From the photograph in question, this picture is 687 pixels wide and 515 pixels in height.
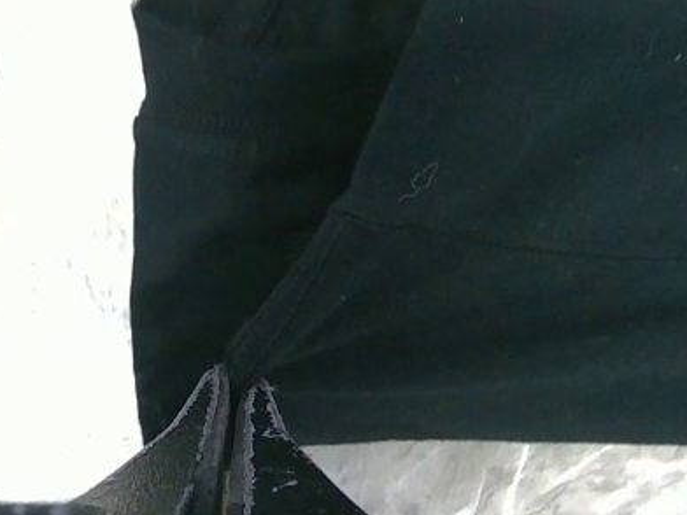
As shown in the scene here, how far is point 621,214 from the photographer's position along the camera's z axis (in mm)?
191

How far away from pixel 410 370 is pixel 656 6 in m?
0.110

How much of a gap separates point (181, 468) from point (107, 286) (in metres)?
0.099

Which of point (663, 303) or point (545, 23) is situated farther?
point (663, 303)

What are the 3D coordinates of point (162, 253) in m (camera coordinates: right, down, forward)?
(-0.047, -0.001, 0.175)

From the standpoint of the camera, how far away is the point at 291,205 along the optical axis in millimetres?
178

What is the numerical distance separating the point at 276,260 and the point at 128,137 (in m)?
0.049

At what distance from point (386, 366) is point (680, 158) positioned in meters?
0.094

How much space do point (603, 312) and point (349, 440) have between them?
0.078 metres

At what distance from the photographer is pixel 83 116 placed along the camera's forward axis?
168 millimetres

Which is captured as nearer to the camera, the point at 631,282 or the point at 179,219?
the point at 179,219

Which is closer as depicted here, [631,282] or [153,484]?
[153,484]

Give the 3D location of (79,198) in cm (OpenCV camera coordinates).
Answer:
(-6.8, -1.5, 17.1)

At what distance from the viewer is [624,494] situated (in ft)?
0.703

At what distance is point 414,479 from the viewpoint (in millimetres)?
202

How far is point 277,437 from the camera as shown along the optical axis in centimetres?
10.4

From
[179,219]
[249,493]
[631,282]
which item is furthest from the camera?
[631,282]

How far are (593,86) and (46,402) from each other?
0.166 metres

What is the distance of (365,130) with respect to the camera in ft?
0.583

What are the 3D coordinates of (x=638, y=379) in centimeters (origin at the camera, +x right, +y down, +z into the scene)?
(8.3, 3.5, 20.2)

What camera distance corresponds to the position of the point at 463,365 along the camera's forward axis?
0.192 meters

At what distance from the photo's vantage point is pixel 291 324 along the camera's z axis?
7.09 inches

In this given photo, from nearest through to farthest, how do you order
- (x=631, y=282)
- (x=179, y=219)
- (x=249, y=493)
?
(x=249, y=493) → (x=179, y=219) → (x=631, y=282)
